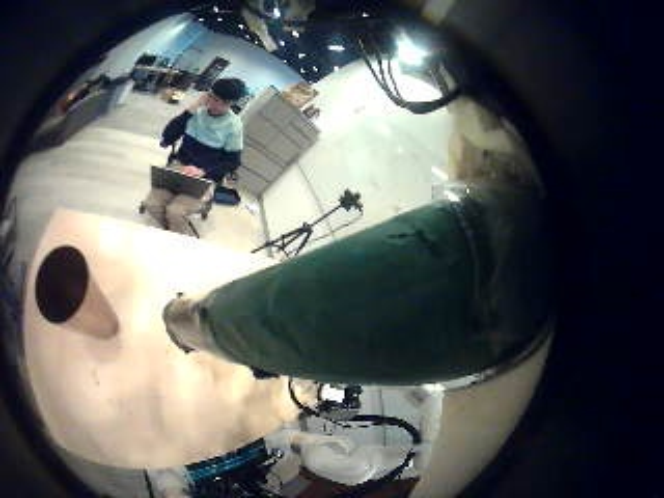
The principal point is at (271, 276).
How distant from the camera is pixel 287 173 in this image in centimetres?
193.8

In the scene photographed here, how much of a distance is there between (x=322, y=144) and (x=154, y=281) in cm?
219.3

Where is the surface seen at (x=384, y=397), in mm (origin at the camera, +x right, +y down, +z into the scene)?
(818, 897, 786)

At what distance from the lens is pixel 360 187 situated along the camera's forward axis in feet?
3.74

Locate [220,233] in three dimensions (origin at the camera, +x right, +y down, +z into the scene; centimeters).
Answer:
(-57.2, -46.3, 159.6)

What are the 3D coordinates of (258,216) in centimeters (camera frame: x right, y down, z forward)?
(-23.3, -89.0, 222.9)

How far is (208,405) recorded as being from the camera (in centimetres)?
34.9

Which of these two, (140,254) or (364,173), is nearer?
(140,254)

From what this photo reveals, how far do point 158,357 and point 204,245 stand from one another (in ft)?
1.39

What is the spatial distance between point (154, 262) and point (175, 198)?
1.766 ft

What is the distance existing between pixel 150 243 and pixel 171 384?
437 mm

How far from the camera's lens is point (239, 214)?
1.95 meters

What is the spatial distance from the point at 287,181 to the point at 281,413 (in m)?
2.33

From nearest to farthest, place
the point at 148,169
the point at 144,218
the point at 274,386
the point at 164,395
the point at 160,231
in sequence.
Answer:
the point at 164,395 → the point at 160,231 → the point at 274,386 → the point at 144,218 → the point at 148,169

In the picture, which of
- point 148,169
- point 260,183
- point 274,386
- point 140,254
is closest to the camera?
point 140,254

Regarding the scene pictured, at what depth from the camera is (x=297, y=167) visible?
1.79 meters

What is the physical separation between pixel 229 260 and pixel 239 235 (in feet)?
4.08

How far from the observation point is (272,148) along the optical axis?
5.345 feet

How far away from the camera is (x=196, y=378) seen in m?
0.37

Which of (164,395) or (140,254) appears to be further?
(140,254)

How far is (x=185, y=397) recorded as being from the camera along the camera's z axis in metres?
0.32

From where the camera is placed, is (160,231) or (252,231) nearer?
(160,231)

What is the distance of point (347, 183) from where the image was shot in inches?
48.68
